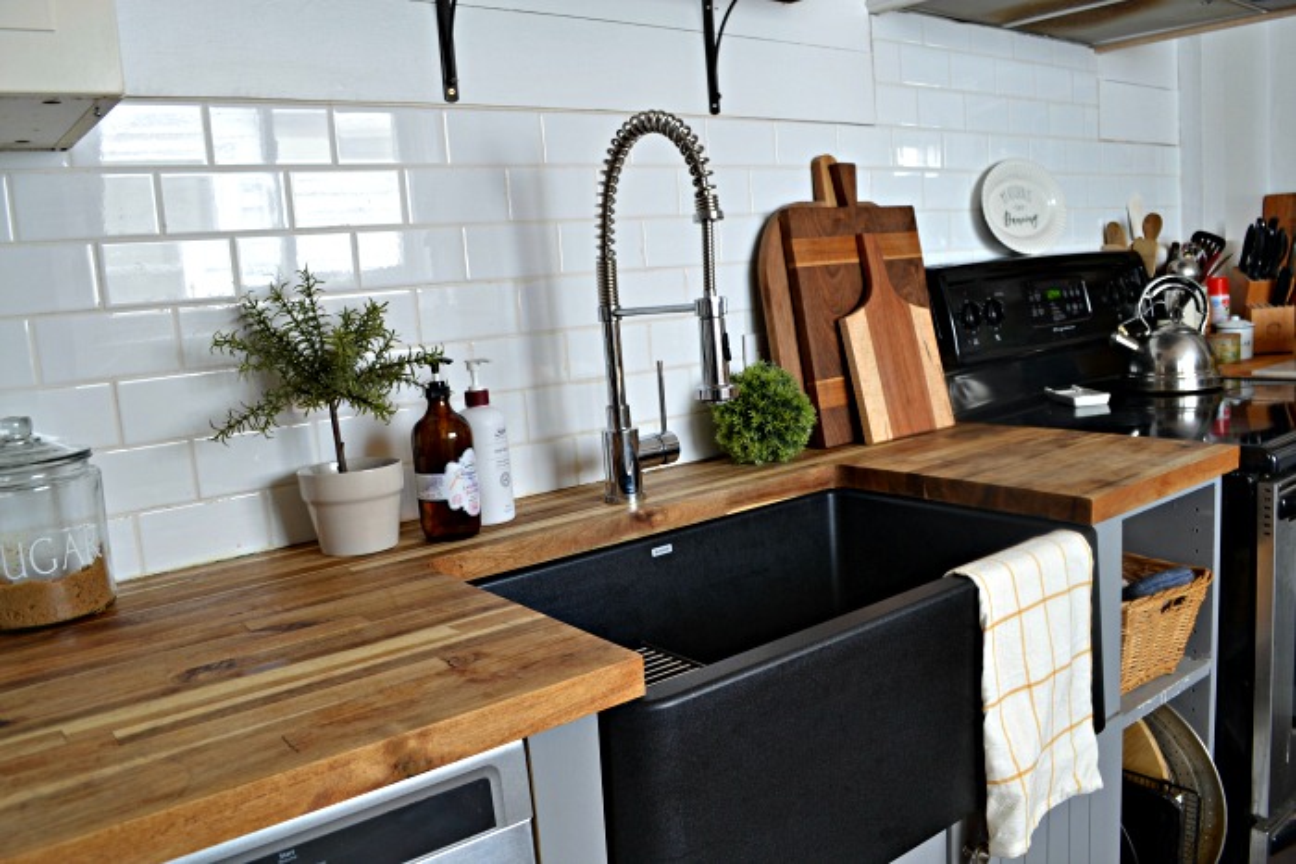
Q: The pump dispenser located at [445, 467]: how wide? [meters]
A: That'd be about 0.08 m.
Q: Determine the length of the white soap bottle located at [489, 450]. [meters]
A: Best guess, 0.22 m.
Q: What gripper opening do I need for the white ceramic plant pot? [meters]
A: Just about 0.12 m.
Q: Is the breadth of the stainless steel kettle smaller than 0.1 m?
A: no
Q: The pump dispenser located at [445, 467], length end to end? [meters]
A: I make the pump dispenser located at [445, 467] about 0.23 m.
